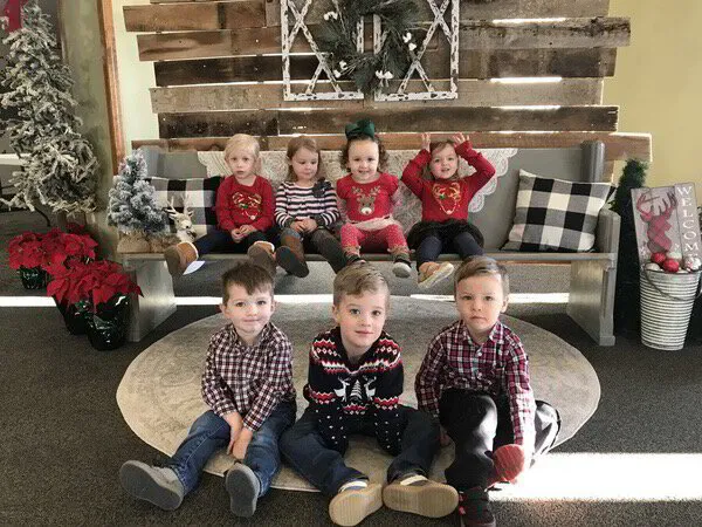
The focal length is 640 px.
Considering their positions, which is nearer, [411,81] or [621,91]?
[411,81]

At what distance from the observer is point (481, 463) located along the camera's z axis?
175 centimetres

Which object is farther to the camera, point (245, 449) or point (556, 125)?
point (556, 125)

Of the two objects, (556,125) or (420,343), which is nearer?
(420,343)

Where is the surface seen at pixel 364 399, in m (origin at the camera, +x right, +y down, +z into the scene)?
(0.04, 0.43, 2.00)

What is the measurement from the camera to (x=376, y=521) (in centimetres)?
173

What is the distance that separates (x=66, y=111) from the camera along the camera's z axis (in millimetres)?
4008

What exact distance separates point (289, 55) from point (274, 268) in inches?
72.2

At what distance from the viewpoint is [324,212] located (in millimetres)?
3223

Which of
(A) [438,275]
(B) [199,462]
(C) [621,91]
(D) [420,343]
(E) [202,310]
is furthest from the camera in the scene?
(C) [621,91]

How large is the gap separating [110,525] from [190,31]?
3444 millimetres

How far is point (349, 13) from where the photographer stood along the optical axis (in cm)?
401

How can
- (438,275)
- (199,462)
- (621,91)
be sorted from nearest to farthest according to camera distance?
(199,462)
(438,275)
(621,91)

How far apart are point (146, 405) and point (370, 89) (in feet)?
8.38

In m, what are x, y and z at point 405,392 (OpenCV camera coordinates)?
(0.22, 0.51, 2.53)

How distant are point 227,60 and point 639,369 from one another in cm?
315

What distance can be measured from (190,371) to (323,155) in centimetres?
143

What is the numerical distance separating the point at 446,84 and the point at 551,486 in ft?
9.47

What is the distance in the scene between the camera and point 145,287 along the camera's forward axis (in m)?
3.29

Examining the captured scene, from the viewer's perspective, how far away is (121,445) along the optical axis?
85.0 inches

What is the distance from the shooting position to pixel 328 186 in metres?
3.28

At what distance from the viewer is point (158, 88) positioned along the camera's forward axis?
4.37 metres

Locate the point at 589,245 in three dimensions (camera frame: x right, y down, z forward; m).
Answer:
(1.15, -0.09, 3.08)
